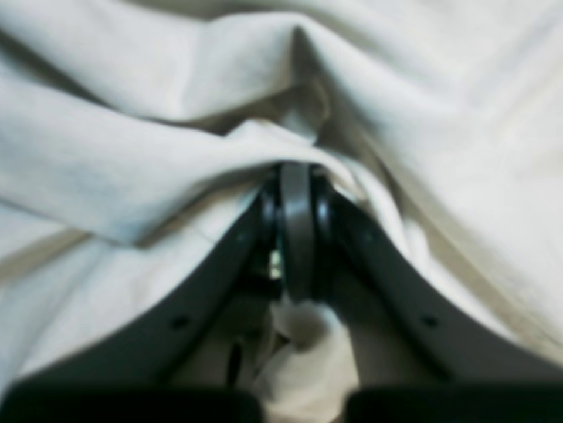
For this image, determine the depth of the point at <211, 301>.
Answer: Around 65 millimetres
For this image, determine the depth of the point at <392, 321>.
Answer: Around 59 millimetres
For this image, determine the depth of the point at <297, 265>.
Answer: Around 96 millimetres
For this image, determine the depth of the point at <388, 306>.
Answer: Around 62 millimetres
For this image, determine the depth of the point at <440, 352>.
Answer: Around 49 millimetres
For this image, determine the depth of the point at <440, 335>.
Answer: Around 53 millimetres
